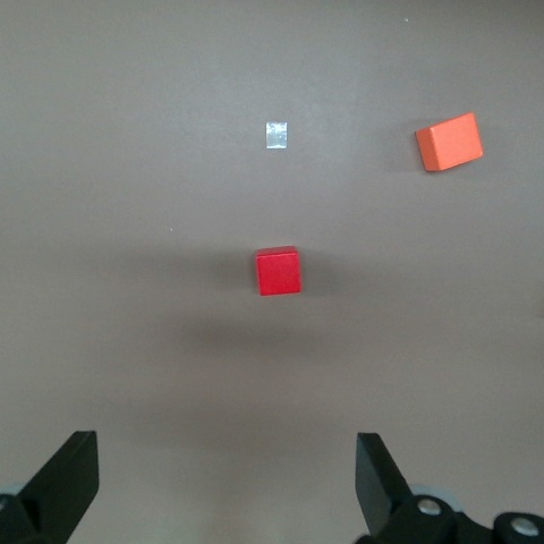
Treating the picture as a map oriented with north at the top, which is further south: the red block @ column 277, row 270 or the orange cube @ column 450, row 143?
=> the red block
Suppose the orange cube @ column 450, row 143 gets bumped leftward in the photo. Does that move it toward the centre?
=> yes
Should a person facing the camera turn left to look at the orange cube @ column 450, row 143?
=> yes
